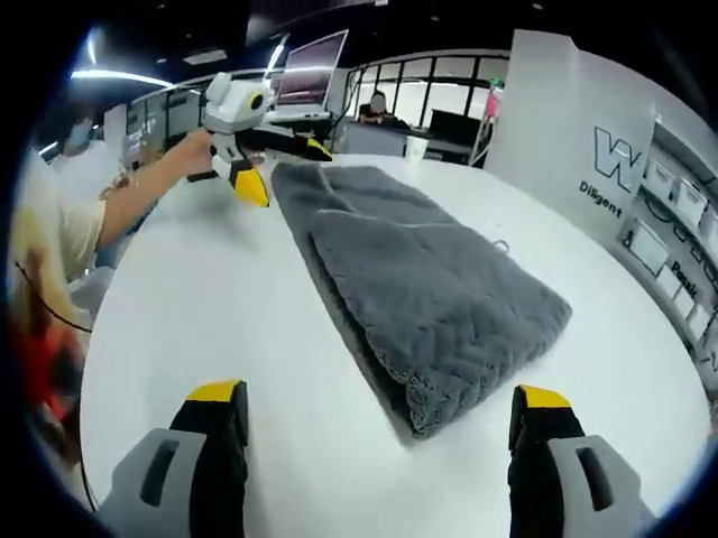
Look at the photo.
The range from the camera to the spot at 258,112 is 22 centimeters.
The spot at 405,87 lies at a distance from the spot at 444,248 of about 520 centimeters.
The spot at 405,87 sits 366 centimeters from the camera.
